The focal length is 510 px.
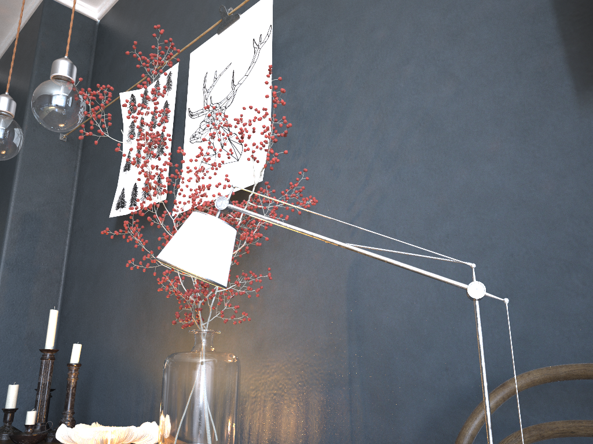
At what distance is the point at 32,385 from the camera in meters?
2.39

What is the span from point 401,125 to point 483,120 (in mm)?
212

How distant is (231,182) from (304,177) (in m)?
0.22

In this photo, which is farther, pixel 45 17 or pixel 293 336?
pixel 45 17

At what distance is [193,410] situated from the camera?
1.10m

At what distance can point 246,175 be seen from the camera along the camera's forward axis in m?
1.46

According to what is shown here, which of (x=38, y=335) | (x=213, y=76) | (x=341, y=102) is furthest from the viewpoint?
(x=38, y=335)

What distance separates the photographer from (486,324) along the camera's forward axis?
0.99 meters

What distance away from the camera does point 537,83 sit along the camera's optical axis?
1.02 meters

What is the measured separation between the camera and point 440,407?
1.02 meters

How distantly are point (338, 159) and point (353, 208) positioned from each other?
156 mm

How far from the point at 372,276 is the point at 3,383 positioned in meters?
1.94

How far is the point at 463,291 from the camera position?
104cm

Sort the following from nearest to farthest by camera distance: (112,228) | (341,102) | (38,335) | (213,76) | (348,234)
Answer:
(348,234)
(341,102)
(213,76)
(112,228)
(38,335)

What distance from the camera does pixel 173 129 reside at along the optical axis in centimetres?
208

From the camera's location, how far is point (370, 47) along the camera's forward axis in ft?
4.51

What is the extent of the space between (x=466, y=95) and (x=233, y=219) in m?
0.59

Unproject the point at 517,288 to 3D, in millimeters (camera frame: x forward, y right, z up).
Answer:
(965, 415, -109)

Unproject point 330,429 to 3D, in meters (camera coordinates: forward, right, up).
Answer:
(1.21, 0.08, -0.47)

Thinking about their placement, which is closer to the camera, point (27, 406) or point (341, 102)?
point (341, 102)

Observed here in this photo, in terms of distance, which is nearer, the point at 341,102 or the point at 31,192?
the point at 341,102

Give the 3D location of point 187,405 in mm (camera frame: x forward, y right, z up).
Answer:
(1102, -234, -377)

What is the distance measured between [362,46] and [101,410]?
1.66 meters
